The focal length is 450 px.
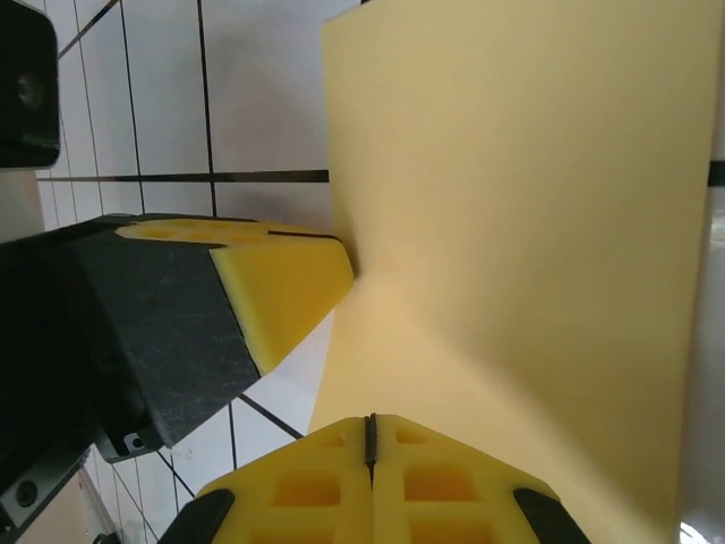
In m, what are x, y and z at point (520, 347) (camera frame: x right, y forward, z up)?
(0.035, 0.099, -0.016)

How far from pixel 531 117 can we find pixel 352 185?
0.183 ft

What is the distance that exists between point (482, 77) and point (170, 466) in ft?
1.071

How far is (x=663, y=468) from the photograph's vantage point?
0.081 meters

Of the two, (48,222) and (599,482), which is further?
(48,222)

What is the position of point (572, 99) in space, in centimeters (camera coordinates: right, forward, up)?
(3.9, 8.3, 3.3)

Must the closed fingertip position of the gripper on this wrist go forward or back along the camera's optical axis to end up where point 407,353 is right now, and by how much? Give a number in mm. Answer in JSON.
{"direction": "forward", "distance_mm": 32}

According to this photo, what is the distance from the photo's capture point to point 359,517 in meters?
0.058

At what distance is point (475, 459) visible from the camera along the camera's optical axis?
71 mm

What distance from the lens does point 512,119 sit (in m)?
0.092

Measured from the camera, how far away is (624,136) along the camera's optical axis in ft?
0.255

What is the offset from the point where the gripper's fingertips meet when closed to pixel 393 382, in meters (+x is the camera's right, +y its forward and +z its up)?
(0.007, 0.038, 0.004)

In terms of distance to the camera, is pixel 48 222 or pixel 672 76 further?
pixel 48 222

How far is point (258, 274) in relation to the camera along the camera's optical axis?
11.4 cm

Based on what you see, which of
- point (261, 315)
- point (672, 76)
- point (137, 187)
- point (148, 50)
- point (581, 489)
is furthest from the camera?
point (137, 187)

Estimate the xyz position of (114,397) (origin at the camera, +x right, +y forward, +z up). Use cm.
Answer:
(-6.9, 12.4, -3.4)

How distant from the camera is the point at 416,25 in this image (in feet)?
0.348

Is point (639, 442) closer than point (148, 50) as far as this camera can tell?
Yes

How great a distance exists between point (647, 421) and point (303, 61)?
13.1cm

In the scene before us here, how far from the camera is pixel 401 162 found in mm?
116

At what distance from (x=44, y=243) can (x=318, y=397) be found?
9.7 centimetres

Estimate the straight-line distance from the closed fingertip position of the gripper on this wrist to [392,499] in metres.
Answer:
0.032

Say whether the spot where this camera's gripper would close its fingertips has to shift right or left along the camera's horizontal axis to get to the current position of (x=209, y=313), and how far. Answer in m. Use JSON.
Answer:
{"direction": "left", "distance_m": 0.041}

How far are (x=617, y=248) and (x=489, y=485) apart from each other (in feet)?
0.159

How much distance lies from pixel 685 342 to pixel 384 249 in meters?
0.072

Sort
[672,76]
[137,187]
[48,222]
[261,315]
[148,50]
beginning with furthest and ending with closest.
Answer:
1. [48,222]
2. [137,187]
3. [148,50]
4. [261,315]
5. [672,76]

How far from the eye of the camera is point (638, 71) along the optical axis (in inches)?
2.94
